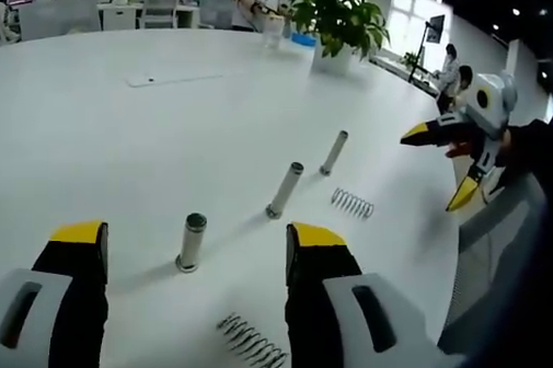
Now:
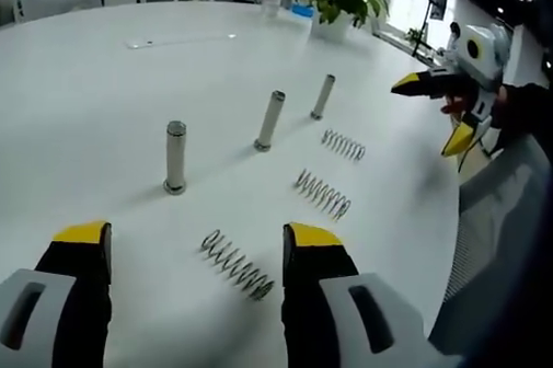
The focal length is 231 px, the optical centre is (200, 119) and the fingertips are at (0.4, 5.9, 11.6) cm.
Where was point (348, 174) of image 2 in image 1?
[358, 233]
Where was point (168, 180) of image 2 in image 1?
[181, 258]
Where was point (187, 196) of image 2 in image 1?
[200, 273]
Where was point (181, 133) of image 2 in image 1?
[200, 229]
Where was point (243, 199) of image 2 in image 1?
[257, 274]
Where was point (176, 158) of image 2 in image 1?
[193, 246]
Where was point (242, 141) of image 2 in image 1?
[253, 206]
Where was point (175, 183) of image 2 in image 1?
[188, 263]
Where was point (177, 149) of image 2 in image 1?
[195, 241]
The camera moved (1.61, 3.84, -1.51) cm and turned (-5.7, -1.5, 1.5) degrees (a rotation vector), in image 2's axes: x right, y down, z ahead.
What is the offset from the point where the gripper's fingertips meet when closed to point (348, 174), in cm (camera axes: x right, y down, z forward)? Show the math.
In image 1: (358, 233)
Lens distortion: too large to triangulate
Depth: about 19.0 cm
Right of the camera: about 14.7 cm
Down from the camera: about 5.5 cm
From the fingertips = (right, down, depth) - fingertips = (14.7, 5.5, 19.0) - (0.4, 5.9, 11.6) = (14.3, -0.4, 7.4) cm
Is that point where the fingertips would close? no
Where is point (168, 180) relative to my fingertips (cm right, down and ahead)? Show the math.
In image 1: (181, 258)
Lens distortion: too large to triangulate
Depth: about 16.1 cm
Right of the camera = (x - centre x) * depth / focal length = (168 - 200) * 16.1 / 231 = -2.2 cm
Down from the camera = (y - centre y) * depth / focal length = (180 - 119) * 16.1 / 231 = 4.3 cm
From the fingertips = (right, down, depth) - fingertips = (-2.2, 4.3, 16.1) - (0.4, 5.9, 11.6) = (-2.6, -1.6, 4.5) cm
Is that point where the fingertips would close? no
